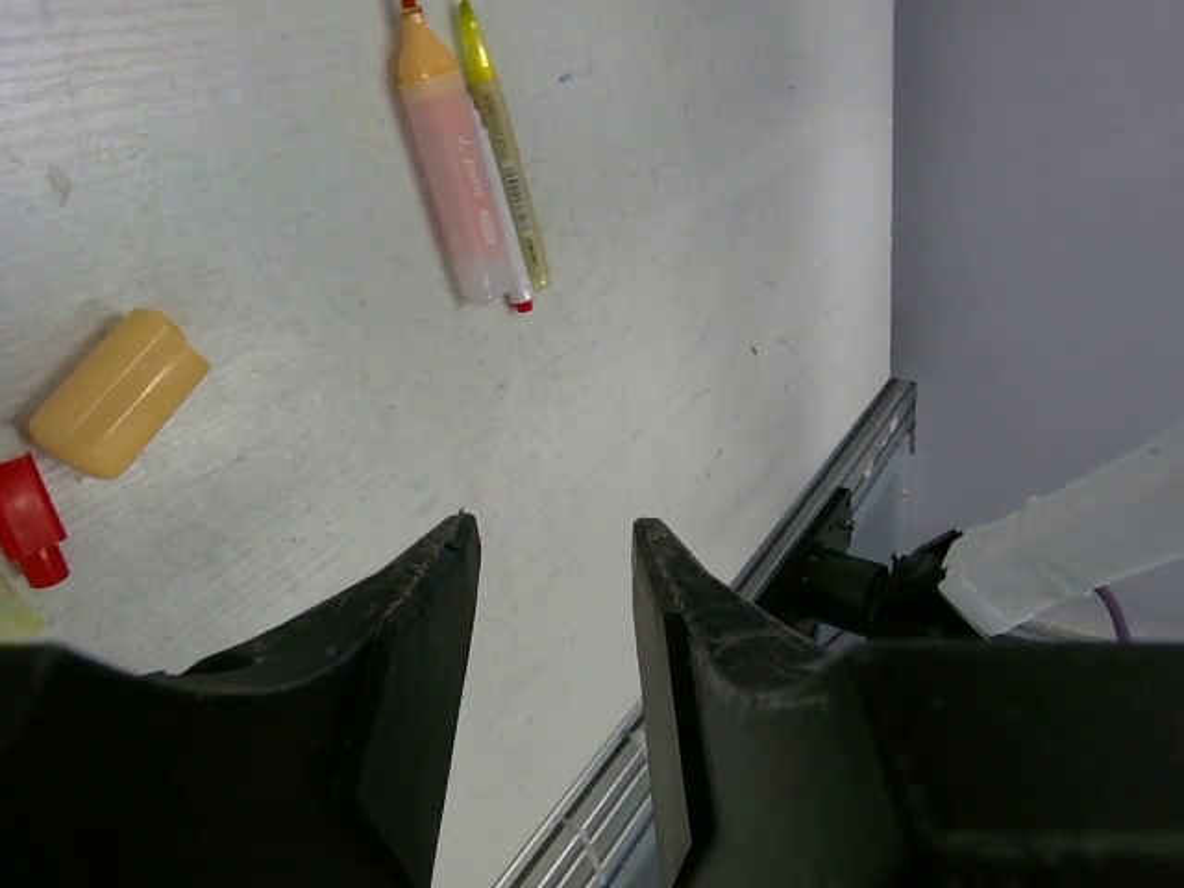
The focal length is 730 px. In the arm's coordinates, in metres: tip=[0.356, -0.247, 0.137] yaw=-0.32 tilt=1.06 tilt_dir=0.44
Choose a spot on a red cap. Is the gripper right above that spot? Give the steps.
Red cap: pixel (30, 526)
Spot straight below the gripper: (248, 447)
Gap right in the image ≈ -0.060 m
Gap up in the image ≈ -0.006 m
Image right, in the arm's axes = (cos(yaw), sin(yaw)) = (cos(-0.32), sin(-0.32)) = (0.949, -0.315)
Image up, in the arm's axes = (-sin(yaw), cos(yaw)) = (0.315, 0.949)
Move = gap right × image right + gap up × image up = -0.060 × (0.949, -0.315) + (-0.006) × (0.315, 0.949) = (-0.059, 0.013) m
Goal = tip + move = (0.356, -0.247) + (-0.059, 0.013) = (0.297, -0.234) m
Distance to move = √((-0.059)² + 0.013²) = 0.060 m
Lined up (within 0.02 m)? 0.060 ≥ 0.02, so no
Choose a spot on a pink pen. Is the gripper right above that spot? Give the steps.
Pink pen: pixel (437, 102)
Spot straight below the gripper: (248, 447)
Gap right in the image ≈ 0.068 m
Gap up in the image ≈ 0.107 m
Image right, in the arm's axes = (cos(yaw), sin(yaw)) = (cos(-0.32), sin(-0.32)) = (0.949, -0.315)
Image up, in the arm's axes = (-sin(yaw), cos(yaw)) = (0.315, 0.949)
Move = gap right × image right + gap up × image up = 0.068 × (0.949, -0.315) + 0.107 × (0.315, 0.949) = (0.098, 0.080) m
Goal = tip + move = (0.356, -0.247) + (0.098, 0.080) = (0.454, -0.167) m
Distance to move = √(0.098² + 0.080²) = 0.127 m
Lined up (within 0.02 m)? 0.127 ≥ 0.02, so no
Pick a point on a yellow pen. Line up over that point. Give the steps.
Yellow pen: pixel (478, 65)
Spot straight below the gripper: (248, 447)
Gap right in the image ≈ 0.092 m
Gap up in the image ≈ 0.123 m
Image right, in the arm's axes = (cos(yaw), sin(yaw)) = (cos(-0.32), sin(-0.32)) = (0.949, -0.315)
Image up, in the arm's axes = (-sin(yaw), cos(yaw)) = (0.315, 0.949)
Move = gap right × image right + gap up × image up = 0.092 × (0.949, -0.315) + 0.123 × (0.315, 0.949) = (0.126, 0.088) m
Goal = tip + move = (0.356, -0.247) + (0.126, 0.088) = (0.482, -0.159) m
Distance to move = √(0.126² + 0.088²) = 0.154 m
Lined up already (within 0.02 m)? 0.154 ≥ 0.02, so no
